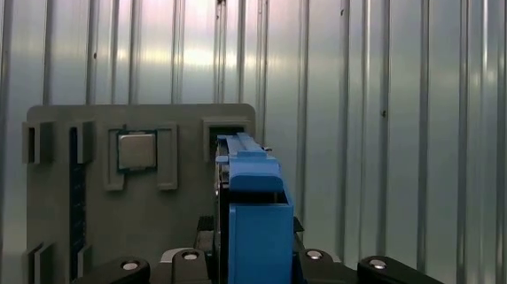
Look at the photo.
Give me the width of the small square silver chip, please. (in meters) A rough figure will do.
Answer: 0.03
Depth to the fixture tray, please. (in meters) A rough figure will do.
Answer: 0.31
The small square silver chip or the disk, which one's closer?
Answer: disk
